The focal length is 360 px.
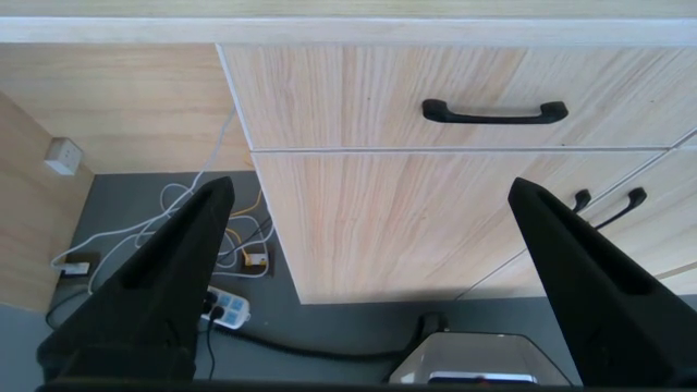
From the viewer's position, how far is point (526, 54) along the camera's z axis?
264 mm

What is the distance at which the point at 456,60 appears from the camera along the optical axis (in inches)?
10.44

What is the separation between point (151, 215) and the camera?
1096mm

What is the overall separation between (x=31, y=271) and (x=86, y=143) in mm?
363

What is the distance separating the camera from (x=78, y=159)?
1046mm

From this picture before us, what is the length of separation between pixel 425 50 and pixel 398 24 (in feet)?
0.102

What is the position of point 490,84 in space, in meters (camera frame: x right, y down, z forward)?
(0.110, -0.090, 0.290)

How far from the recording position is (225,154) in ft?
3.570

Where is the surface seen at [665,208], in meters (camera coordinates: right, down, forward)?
(0.458, 0.017, 0.537)

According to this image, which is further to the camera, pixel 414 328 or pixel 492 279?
pixel 414 328

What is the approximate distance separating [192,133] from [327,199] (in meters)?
0.714

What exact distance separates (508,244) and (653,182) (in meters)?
0.231

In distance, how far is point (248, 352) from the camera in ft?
3.149

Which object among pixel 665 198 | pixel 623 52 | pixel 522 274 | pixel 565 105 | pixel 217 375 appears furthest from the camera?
pixel 217 375

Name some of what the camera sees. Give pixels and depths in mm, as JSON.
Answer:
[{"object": "drawer handle", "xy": [496, 120], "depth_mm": 309}]

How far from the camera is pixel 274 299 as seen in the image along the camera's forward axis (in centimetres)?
102.2

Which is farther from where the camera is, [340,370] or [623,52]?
[340,370]

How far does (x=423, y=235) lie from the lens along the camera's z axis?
22.84 inches
